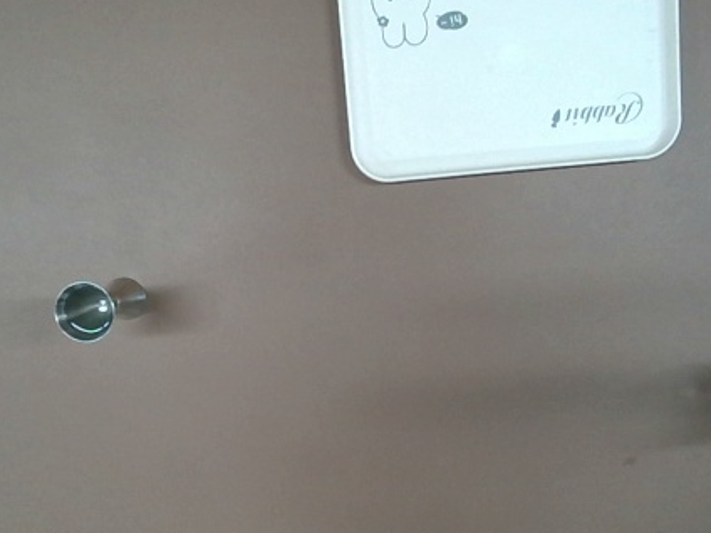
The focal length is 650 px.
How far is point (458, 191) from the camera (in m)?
0.61
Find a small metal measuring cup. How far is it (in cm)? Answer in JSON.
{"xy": [88, 310], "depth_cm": 51.8}
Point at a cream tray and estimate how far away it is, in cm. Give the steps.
Position in the image: (515, 51)
Opposite edges: (342, 58), (678, 33)
Apparent size = √((678 − 342)² + (58 − 33)²) = 337 px
Actual size ≈ 31.1 cm
Distance = focal length × actual size / apparent size = 650 × 31.1 / 337 = 60.0 cm
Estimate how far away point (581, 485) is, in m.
0.65
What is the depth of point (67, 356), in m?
0.63
